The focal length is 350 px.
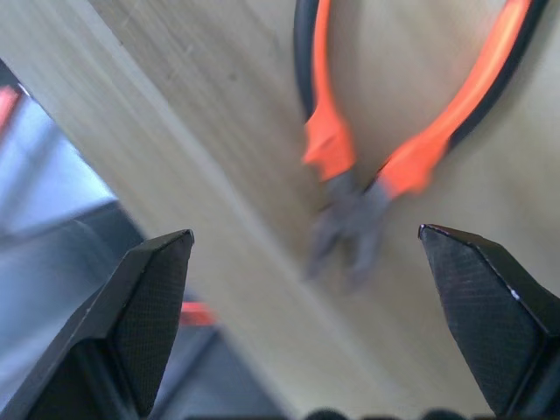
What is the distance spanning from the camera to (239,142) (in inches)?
5.83

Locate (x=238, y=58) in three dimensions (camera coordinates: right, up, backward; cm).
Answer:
(-1.5, 6.2, -14.0)

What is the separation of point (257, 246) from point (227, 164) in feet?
0.130

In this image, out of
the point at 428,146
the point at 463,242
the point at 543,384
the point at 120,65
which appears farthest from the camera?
the point at 120,65

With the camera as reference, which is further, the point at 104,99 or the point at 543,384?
the point at 104,99

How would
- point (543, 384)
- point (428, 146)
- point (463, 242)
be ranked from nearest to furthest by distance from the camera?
point (543, 384) < point (463, 242) < point (428, 146)

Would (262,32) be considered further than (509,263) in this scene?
Yes

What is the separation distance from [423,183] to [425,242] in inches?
1.22

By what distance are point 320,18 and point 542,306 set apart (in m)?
0.111

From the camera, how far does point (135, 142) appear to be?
0.532 feet

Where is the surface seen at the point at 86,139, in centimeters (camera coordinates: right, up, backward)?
(-9.3, 3.5, -16.8)

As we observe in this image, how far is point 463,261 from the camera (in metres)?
0.081

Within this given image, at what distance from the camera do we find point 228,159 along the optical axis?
151 mm

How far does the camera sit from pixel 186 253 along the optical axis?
0.324 ft

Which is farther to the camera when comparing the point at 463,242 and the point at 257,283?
the point at 257,283

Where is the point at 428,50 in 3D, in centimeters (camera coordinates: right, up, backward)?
(5.5, 5.8, -12.3)

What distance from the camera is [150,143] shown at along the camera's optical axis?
0.160 metres

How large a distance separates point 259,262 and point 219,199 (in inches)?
1.36

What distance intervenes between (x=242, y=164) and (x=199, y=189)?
0.082ft

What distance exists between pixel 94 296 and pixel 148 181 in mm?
106

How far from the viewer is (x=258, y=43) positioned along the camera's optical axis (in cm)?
13.7

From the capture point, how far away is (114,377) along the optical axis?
0.061 m

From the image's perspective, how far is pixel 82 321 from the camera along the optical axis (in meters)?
0.061
